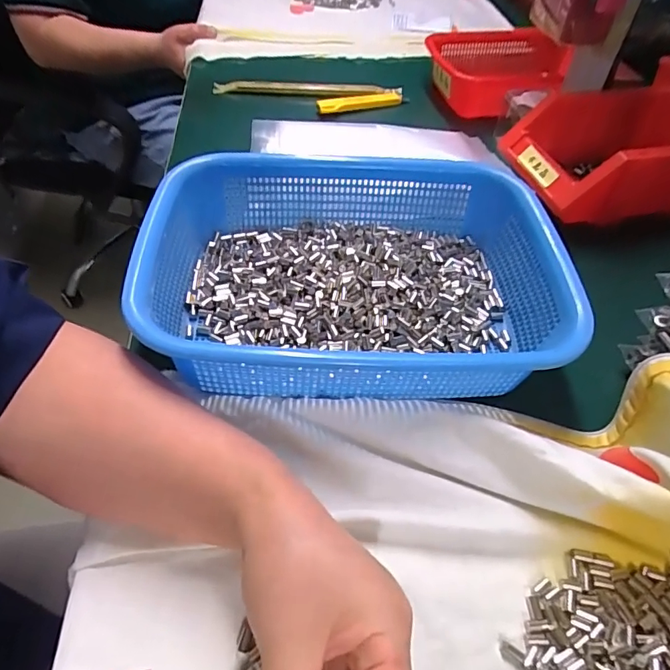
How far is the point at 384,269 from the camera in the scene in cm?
38.5

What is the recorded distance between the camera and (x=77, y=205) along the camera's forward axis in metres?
1.217

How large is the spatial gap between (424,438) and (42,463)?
0.211m

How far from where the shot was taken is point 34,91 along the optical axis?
88.8cm

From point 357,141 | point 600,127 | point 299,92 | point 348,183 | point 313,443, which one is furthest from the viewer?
point 299,92

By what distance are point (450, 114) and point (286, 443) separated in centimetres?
51.0

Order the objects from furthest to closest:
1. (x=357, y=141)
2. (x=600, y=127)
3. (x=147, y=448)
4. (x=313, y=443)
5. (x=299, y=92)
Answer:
(x=299, y=92)
(x=357, y=141)
(x=600, y=127)
(x=313, y=443)
(x=147, y=448)

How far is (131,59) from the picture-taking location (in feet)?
2.621

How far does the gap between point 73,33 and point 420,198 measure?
729 mm

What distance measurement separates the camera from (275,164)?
38.8 centimetres

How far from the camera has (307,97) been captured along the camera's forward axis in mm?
638

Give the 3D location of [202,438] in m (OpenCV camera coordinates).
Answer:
(-0.067, 0.052, 0.244)

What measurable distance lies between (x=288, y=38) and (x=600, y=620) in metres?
0.817

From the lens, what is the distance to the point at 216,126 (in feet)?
2.186

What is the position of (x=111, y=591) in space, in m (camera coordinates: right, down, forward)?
(-0.118, 0.135, 0.254)

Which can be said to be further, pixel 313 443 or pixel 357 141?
pixel 357 141

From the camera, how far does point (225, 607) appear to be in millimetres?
251

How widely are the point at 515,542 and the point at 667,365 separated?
0.130 metres

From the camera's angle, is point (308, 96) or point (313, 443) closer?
point (313, 443)

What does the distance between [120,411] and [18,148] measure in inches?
42.03

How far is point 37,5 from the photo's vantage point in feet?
2.389

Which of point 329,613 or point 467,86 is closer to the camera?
point 329,613

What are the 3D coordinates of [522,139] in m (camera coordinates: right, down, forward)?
(0.185, -0.193, 0.476)
